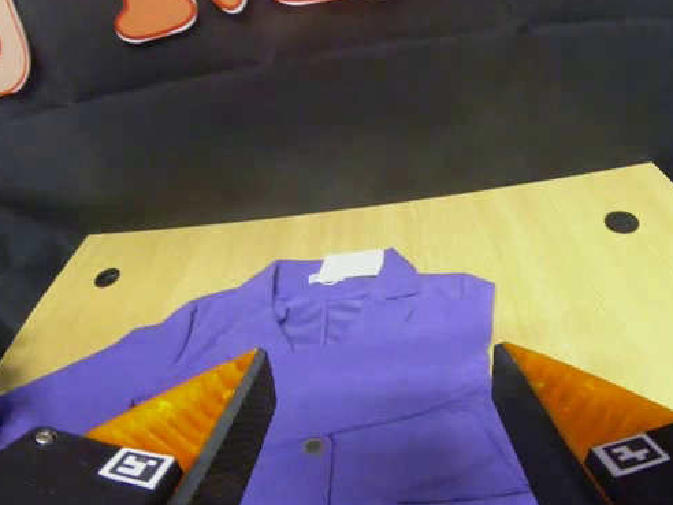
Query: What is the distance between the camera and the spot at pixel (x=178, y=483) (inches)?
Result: 3.2 in
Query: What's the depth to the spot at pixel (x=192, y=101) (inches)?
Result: 21.5 in
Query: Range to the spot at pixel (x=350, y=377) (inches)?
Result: 18.1 in
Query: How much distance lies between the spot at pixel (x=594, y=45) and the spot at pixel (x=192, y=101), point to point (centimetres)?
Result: 55.4 cm
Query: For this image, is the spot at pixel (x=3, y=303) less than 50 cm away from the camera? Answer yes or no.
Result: no
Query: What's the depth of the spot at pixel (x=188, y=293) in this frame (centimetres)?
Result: 65.0 cm
